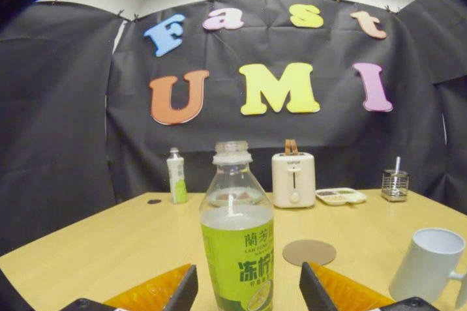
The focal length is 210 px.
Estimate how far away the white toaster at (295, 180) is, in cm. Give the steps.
True span ≈ 12.0 cm
Opposite edges: (272, 180), (315, 180)
Span in pixels = 315 - 272 = 43 px
Depth = focal length × true span / span in pixels = 210 × 12.0 / 43 = 58.6 cm
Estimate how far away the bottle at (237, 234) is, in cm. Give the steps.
True span ≈ 5.2 cm
Opposite edges: (203, 238), (272, 231)
Span in pixels = √((272 - 203)² + (238 - 231)²) = 69 px
Depth = focal length × true span / span in pixels = 210 × 5.2 / 69 = 15.8 cm
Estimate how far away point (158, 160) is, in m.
0.90
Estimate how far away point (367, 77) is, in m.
0.72
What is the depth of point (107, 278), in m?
0.25
